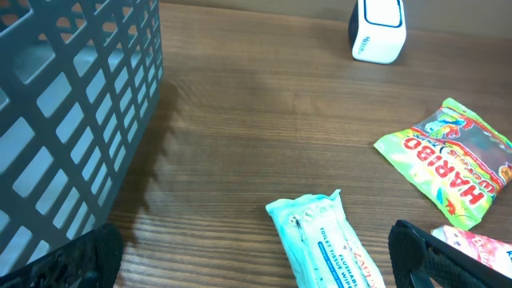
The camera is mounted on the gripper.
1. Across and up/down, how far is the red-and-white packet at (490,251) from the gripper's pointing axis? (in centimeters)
22.9 centimeters right, 13.4 centimeters down
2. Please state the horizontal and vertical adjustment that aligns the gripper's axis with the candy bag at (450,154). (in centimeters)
25.3 centimeters right, 8.8 centimeters down
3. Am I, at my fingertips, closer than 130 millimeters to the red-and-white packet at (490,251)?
No
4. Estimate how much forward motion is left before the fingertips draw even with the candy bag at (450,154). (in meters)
0.226 meters
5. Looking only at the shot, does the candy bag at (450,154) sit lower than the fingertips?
No
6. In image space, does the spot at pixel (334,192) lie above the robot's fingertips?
Yes
